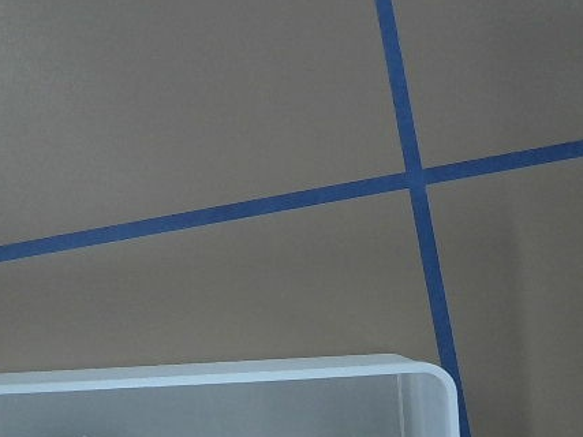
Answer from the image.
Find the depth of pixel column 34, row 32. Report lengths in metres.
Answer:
Around 0.410 m
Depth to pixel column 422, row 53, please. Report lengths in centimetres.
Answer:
Around 39.1 cm
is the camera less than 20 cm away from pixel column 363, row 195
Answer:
No
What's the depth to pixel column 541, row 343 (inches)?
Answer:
Around 14.7 in
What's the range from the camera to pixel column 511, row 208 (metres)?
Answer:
Around 0.380 m
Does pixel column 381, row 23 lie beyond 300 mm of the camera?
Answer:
Yes
